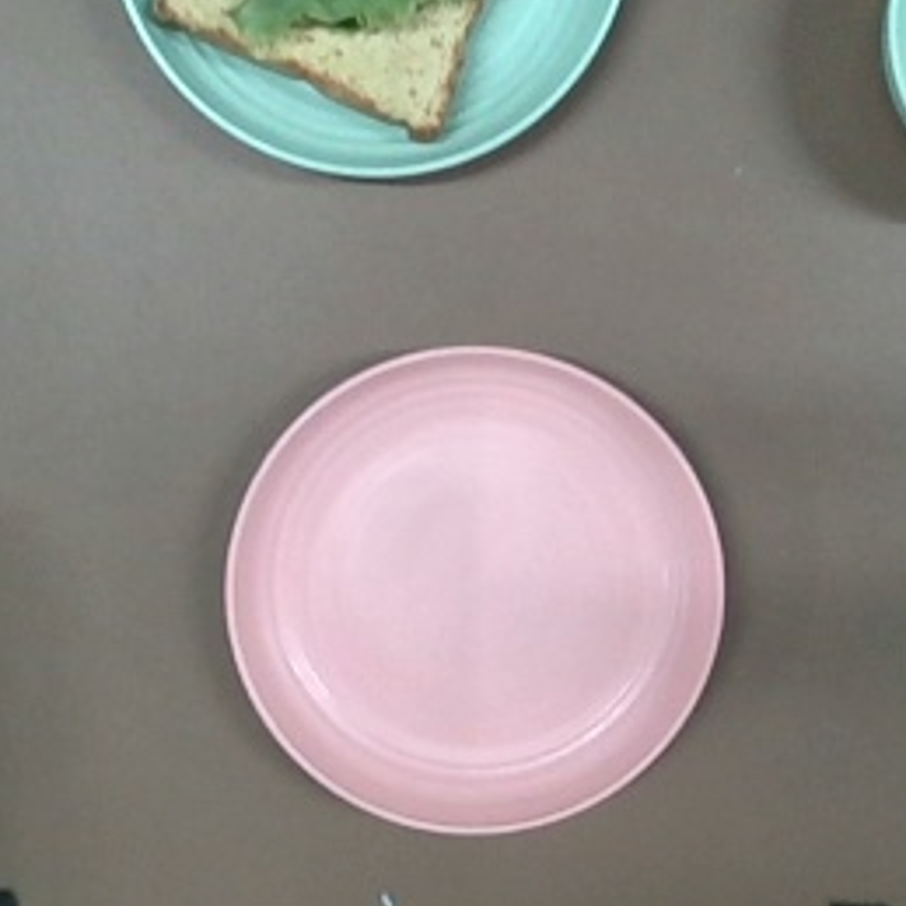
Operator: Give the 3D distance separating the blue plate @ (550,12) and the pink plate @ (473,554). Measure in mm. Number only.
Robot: 219
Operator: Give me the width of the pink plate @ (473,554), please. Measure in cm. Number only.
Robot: 20.0
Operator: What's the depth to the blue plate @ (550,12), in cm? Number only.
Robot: 52.9
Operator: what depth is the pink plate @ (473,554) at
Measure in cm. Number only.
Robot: 56.2
